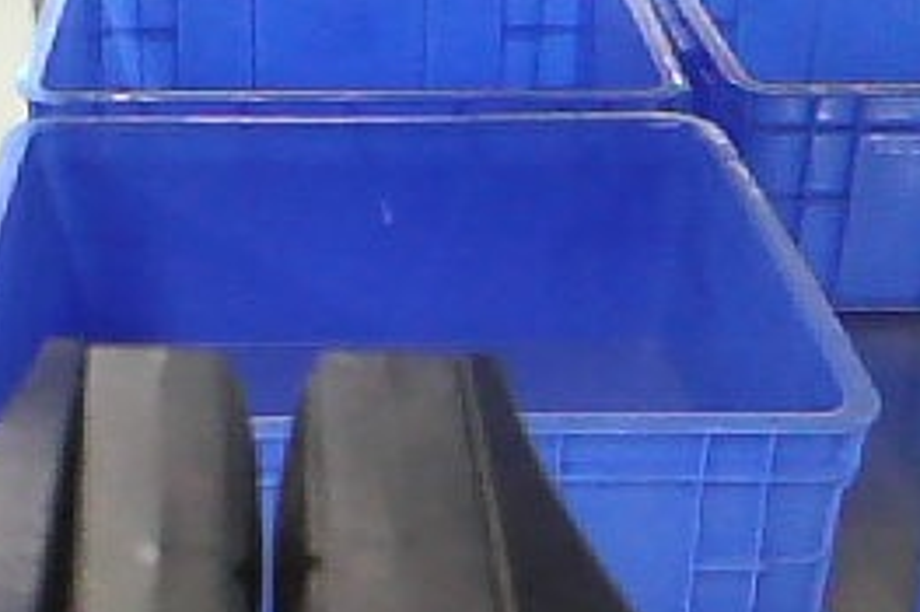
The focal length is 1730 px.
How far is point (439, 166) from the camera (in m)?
1.03
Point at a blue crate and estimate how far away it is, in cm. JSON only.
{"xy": [260, 22], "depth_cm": 134.9}
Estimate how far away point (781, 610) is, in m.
0.81
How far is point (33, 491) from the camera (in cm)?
9.7
